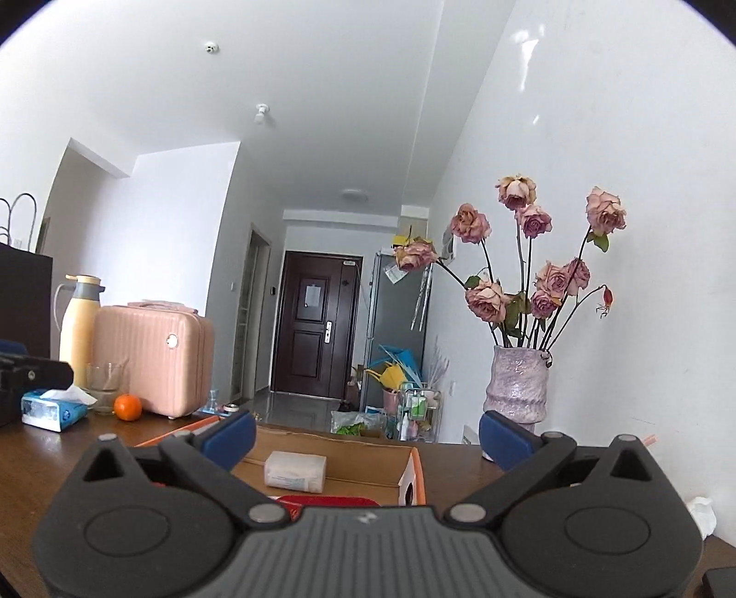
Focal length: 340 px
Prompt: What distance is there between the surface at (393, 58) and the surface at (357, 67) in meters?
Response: ~0.27 m

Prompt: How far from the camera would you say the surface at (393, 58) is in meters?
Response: ~1.64 m

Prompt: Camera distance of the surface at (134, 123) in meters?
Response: ~2.24 m

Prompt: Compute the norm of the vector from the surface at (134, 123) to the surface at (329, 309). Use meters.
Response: ~3.69 m

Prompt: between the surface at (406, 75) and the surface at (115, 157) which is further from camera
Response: the surface at (115, 157)

